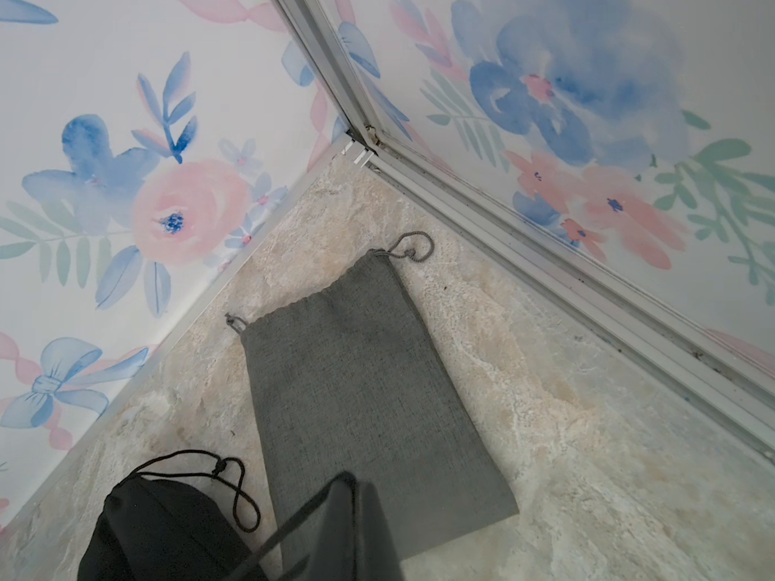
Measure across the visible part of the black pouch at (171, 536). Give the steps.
Actual size: about 13.4 cm
Opposite edges: (92, 536), (239, 536)
Apparent size = 239 - 92 = 147 px
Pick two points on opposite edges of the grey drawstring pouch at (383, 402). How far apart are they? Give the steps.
Actual size: about 20.2 cm
Opposite edges: (260, 441), (451, 381)
Apparent size = sqrt((451 - 260)^2 + (441 - 381)^2) = 200 px
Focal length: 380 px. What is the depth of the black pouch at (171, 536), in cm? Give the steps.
Distance from the camera = focal length * actual size / apparent size = 380 * 13.4 / 147 = 34.6 cm
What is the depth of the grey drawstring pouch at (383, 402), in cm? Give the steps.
Distance from the camera = focal length * actual size / apparent size = 380 * 20.2 / 200 = 38.4 cm
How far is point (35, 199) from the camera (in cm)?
33.7
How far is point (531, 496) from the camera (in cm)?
29.8
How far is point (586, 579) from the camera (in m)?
0.268
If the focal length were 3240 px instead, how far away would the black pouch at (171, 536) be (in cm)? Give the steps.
Distance from the camera = focal length * actual size / apparent size = 3240 * 13.4 / 147 = 295.3 cm
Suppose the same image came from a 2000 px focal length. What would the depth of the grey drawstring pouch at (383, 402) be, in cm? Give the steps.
Distance from the camera = focal length * actual size / apparent size = 2000 * 20.2 / 200 = 202.0 cm
